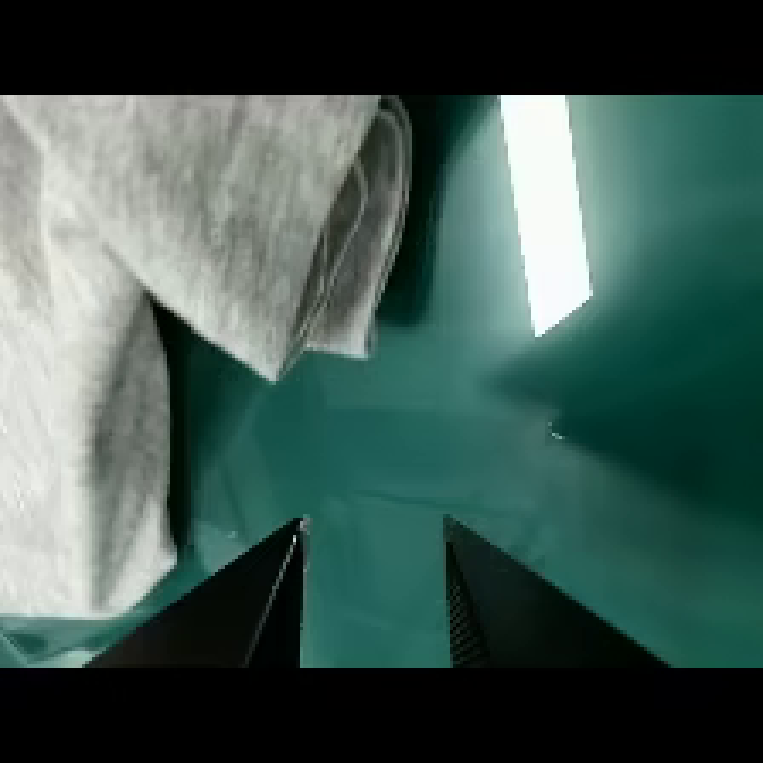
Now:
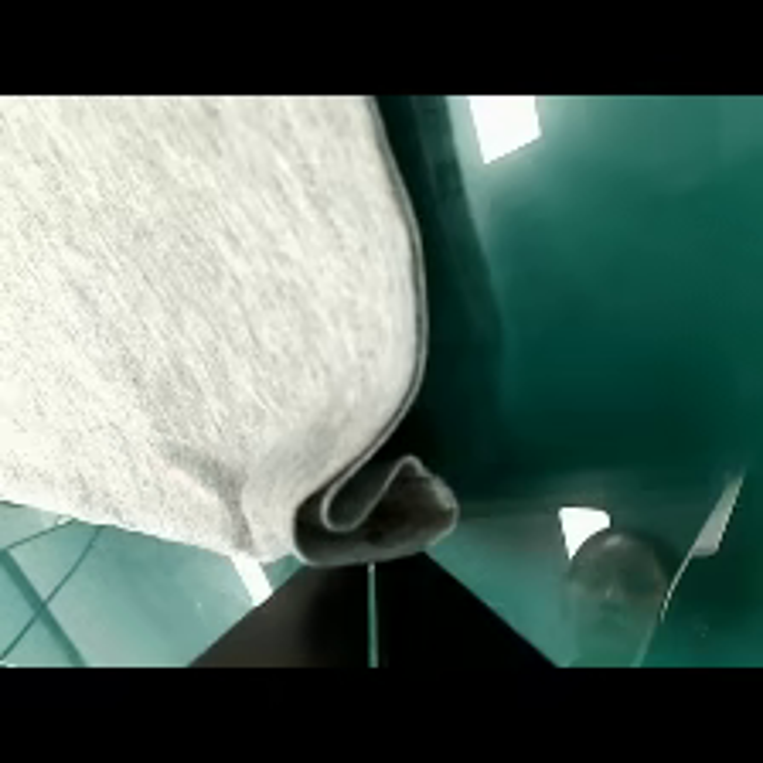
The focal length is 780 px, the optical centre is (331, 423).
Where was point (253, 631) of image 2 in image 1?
on the gripper
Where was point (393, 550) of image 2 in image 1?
on the gripper
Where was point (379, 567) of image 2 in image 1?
on the gripper
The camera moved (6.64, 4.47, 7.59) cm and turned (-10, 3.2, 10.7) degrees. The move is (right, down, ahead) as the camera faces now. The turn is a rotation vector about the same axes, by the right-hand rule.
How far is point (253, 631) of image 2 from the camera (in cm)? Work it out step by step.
Same point in image 1: it moves with the camera, so can't triangulate
Depth by eye ≈ 11.3 cm
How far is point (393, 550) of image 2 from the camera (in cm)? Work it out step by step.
Same point in image 1: it moves with the camera, so can't triangulate
Depth by eye ≈ 15.1 cm
